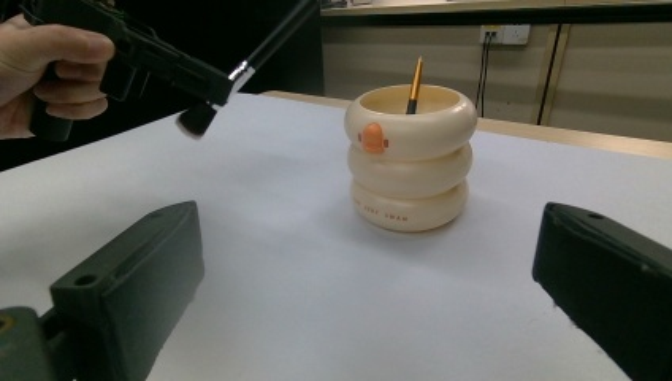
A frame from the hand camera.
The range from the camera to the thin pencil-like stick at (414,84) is 29.6 centimeters.
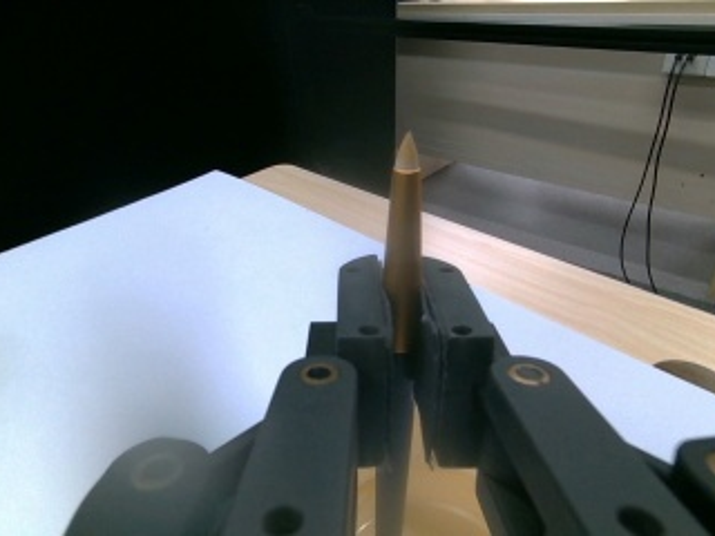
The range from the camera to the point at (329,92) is 137.4 centimeters.
